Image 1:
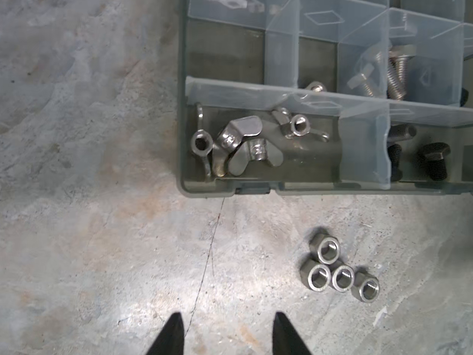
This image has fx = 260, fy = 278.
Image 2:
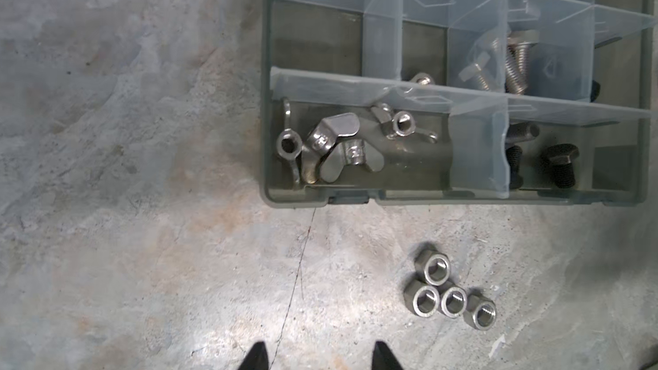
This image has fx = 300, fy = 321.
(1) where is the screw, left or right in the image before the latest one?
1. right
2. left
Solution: 1
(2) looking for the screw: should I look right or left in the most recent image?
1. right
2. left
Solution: 1
